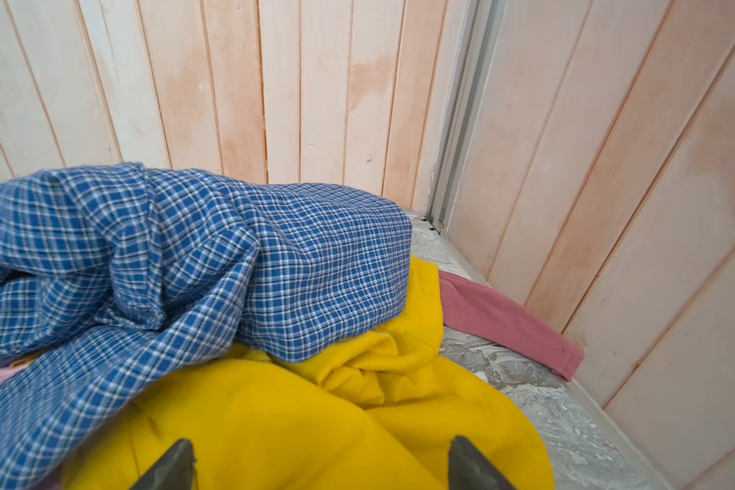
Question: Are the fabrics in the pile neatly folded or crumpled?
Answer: Crumpled in a loose heap

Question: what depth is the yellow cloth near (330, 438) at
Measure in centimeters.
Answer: 14.4 centimeters

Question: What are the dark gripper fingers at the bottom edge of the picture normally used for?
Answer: They are used for grasping and picking up objects.

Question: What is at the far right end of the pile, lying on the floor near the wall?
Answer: It is a pink piece of fabric that looks like a sleeve.

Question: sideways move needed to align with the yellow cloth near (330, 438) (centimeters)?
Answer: right 0.6 centimeters

